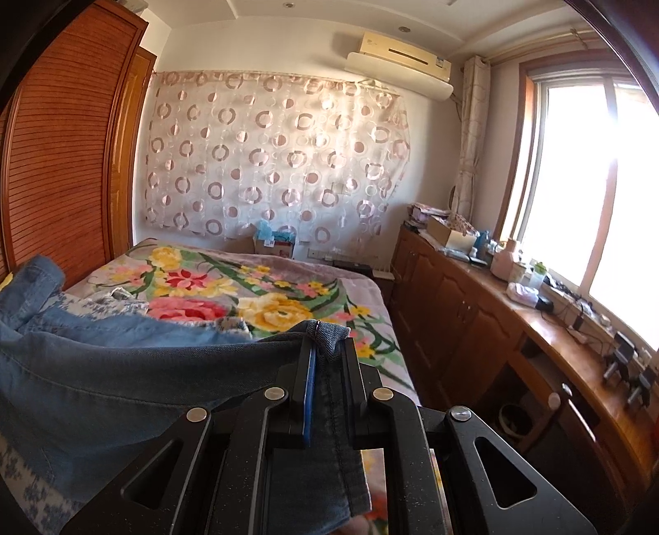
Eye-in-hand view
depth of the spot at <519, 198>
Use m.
1.28 metres
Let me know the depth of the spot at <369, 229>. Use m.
1.99 metres
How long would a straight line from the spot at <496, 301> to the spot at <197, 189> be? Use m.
2.09 metres
